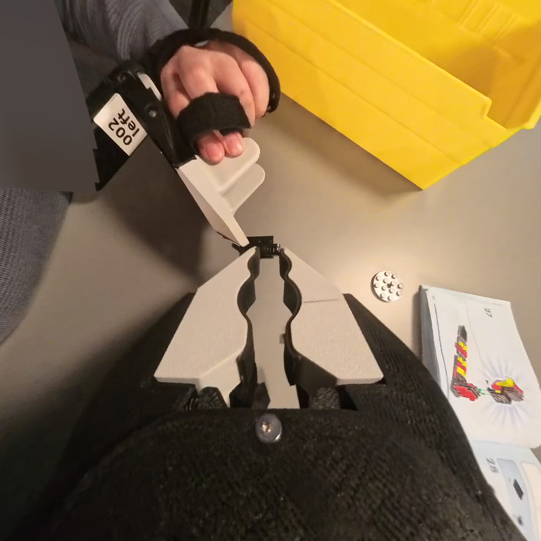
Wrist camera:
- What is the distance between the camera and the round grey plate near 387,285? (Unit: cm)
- about 23.2 centimeters
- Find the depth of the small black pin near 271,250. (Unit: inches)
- about 6.2 inches
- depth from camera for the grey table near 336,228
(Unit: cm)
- about 24.6 centimeters
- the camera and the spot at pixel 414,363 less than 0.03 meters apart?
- no
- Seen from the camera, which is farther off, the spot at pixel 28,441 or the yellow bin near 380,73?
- the yellow bin near 380,73
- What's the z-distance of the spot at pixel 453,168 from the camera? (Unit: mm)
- about 228 millimeters
